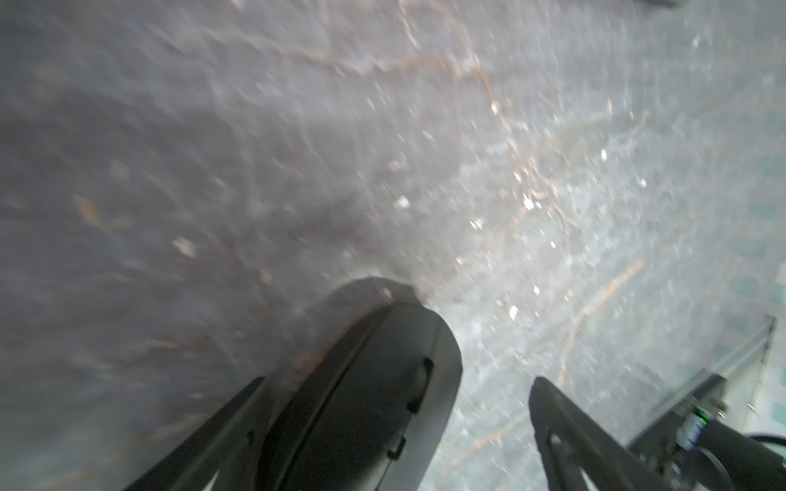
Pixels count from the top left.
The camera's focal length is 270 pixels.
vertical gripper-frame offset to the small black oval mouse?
0.3 cm down
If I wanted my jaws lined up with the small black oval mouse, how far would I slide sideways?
1.3 cm to the left
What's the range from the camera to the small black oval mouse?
8.7 cm
